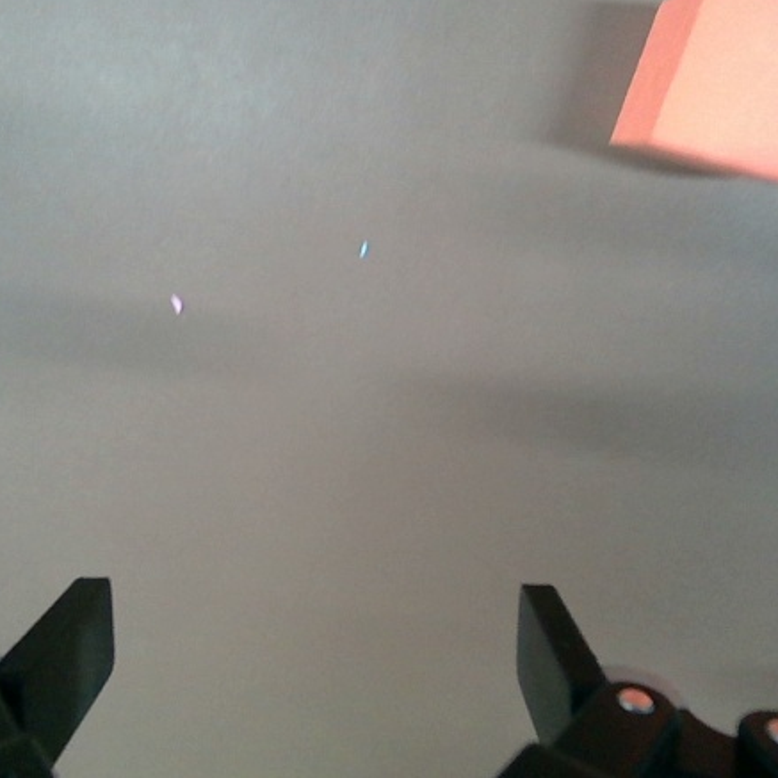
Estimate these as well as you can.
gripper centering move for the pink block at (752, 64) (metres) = right: 0.15; up: 0.16
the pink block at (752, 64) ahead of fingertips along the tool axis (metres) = 0.09
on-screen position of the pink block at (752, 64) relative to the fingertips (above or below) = above
